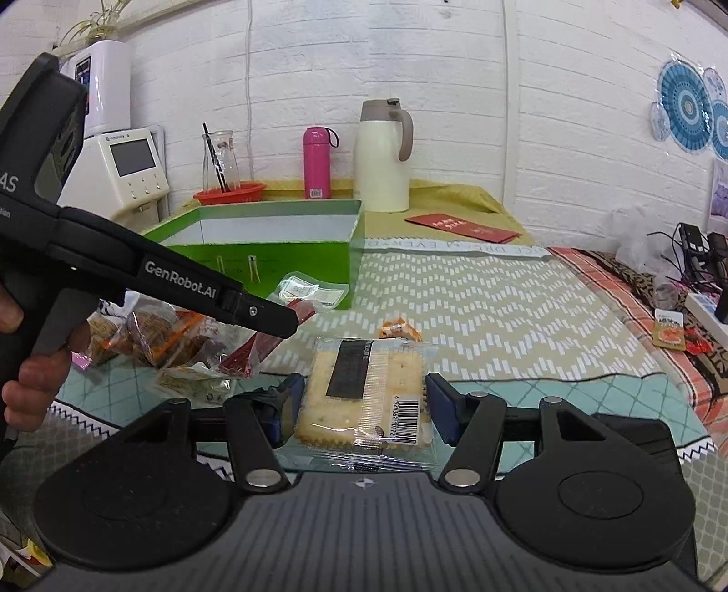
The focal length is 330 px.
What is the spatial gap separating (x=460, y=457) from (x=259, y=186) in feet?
2.793

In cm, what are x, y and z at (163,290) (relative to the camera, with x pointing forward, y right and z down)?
(10.3, -7.0, -0.2)

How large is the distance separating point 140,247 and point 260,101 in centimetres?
83.9

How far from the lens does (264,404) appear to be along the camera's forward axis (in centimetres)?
9.5

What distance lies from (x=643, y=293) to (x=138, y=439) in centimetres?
79.4

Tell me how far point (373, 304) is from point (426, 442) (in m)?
0.226

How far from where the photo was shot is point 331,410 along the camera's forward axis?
0.125 m

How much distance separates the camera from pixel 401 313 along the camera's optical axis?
316 mm

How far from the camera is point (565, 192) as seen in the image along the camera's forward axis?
0.765 m

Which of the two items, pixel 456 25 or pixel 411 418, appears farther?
pixel 456 25

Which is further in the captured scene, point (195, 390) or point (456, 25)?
point (456, 25)

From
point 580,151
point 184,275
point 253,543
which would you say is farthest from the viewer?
point 580,151

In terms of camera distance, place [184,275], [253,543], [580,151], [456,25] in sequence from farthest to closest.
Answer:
[580,151]
[456,25]
[184,275]
[253,543]

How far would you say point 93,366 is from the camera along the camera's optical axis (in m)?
0.229

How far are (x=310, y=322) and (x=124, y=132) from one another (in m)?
0.831

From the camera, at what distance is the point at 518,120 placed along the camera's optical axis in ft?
2.307

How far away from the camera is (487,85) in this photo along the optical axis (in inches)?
26.78

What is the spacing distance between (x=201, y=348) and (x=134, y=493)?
0.196 m

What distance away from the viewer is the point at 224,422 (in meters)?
0.082

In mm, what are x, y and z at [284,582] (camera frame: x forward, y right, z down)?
(32, -11, 38)

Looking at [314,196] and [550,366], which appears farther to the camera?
[314,196]

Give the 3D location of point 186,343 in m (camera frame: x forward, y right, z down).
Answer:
(0.227, -0.133, 0.035)

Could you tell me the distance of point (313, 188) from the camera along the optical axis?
764mm
